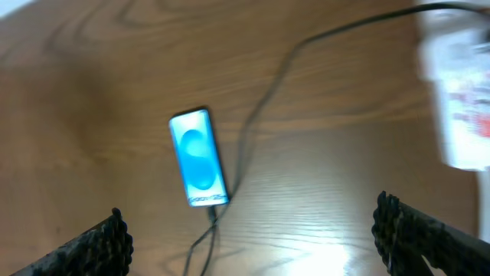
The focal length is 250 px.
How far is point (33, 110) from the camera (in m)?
0.556
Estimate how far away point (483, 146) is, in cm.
26.4
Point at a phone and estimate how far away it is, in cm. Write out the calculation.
Position in the image: (191, 129)
Endpoints: (187, 111), (208, 206)
Size in the image = √((208 − 187)² + (206 − 111)²) = 97 px
Physical size ≈ 16.1 cm
Distance from the camera = focal length × physical size ÷ size in the image = 250 × 16.1 ÷ 97 = 41.5 cm
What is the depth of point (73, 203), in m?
0.546
